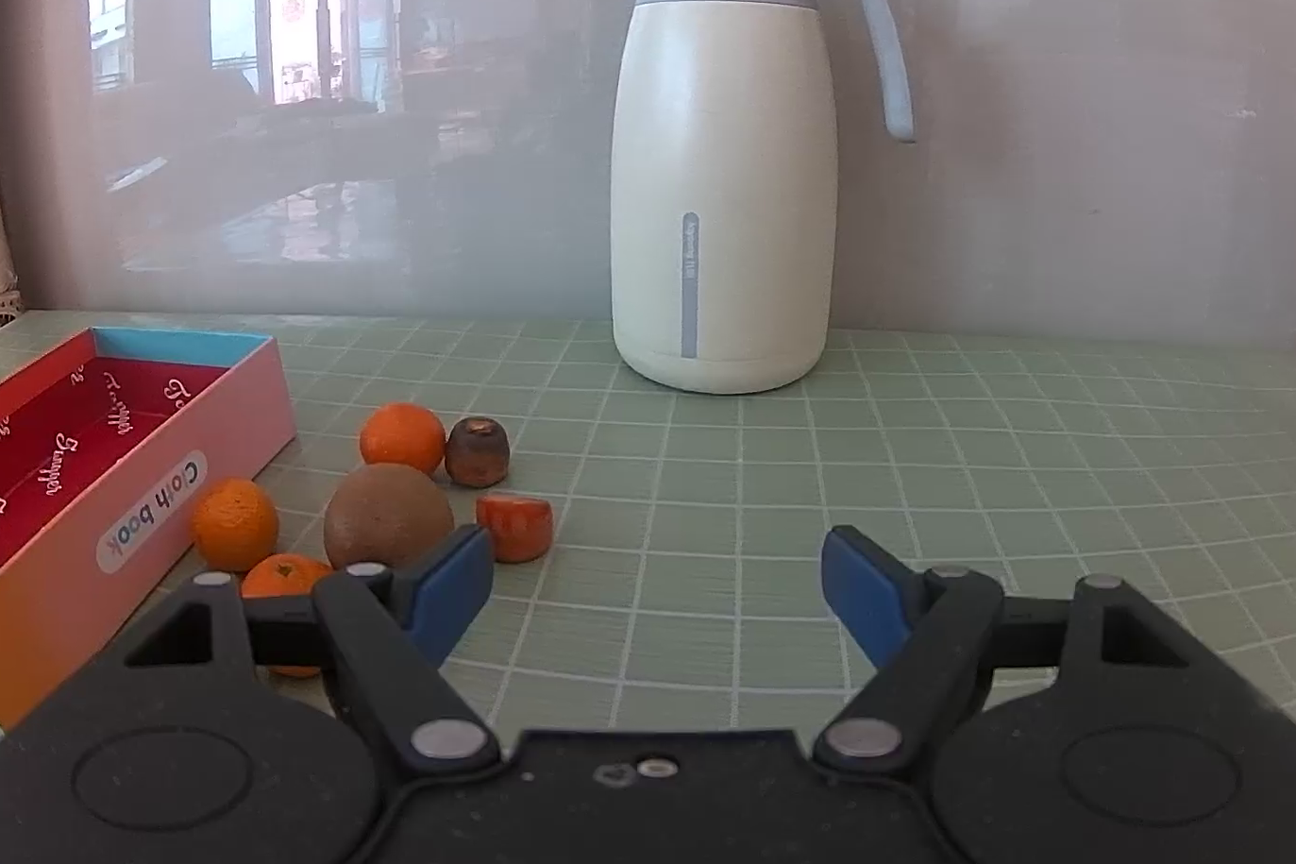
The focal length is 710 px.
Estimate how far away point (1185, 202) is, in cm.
41.4
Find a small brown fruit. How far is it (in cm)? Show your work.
Position in the image: (478, 452)
Endpoints: (446, 452), (509, 452)
Apparent size = 509 - 446 = 63 px
True size ≈ 2.8 cm
Depth = focal length · true size / apparent size = 710 · 2.8 / 63 = 31.6 cm
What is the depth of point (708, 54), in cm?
31.9
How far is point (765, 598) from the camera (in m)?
0.24
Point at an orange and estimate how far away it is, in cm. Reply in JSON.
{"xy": [399, 431], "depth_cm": 28.9}
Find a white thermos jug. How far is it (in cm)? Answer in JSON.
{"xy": [724, 124], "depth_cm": 32.8}
